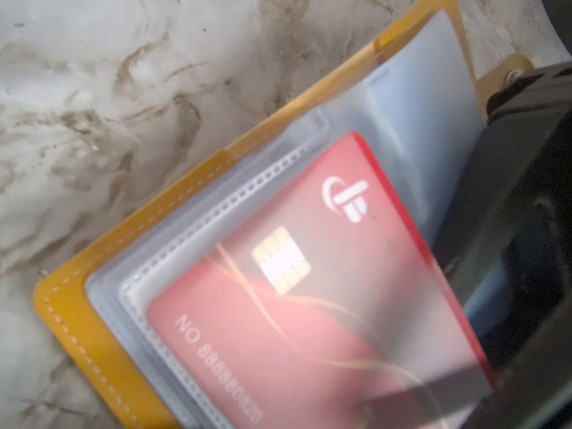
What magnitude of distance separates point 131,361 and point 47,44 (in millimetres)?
90

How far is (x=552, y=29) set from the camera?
0.390 meters

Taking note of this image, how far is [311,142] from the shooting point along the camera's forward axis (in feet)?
0.275

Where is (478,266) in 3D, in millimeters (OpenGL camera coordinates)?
(42, -12, -96)

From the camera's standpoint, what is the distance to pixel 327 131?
8.6 cm

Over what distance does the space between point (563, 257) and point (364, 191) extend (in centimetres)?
5.6

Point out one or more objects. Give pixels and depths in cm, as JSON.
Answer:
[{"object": "red card", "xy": [305, 348], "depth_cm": 8.1}]

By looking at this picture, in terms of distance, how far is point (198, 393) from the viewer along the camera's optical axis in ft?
0.246

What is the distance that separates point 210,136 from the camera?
0.130 metres

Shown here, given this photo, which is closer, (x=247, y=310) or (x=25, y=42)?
(x=247, y=310)

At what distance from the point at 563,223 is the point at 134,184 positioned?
109 mm

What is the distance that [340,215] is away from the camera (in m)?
0.082

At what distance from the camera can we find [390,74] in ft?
0.323

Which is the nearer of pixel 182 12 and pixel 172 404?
pixel 172 404

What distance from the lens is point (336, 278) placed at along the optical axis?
0.083 metres

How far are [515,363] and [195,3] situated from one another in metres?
0.144

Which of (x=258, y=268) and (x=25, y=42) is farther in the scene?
(x=25, y=42)

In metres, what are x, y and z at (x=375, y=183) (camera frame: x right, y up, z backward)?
(0.017, 0.005, -0.085)
